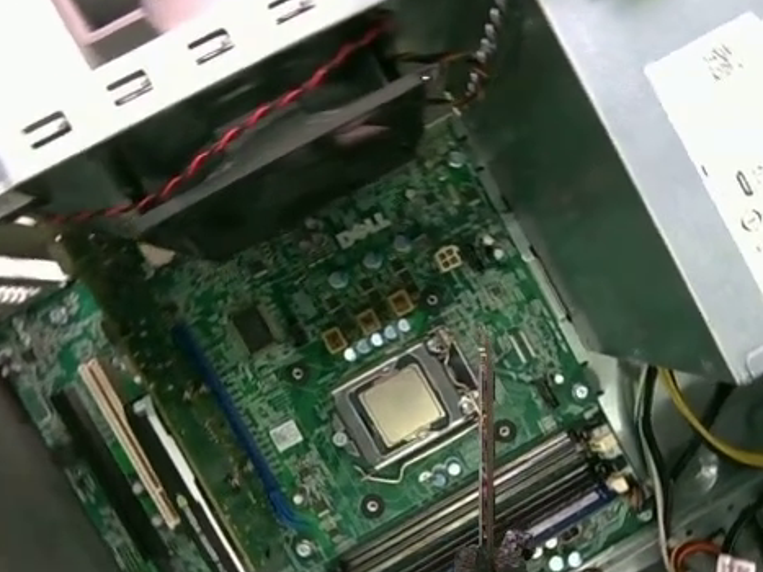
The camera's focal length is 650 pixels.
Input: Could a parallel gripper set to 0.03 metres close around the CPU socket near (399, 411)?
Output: No
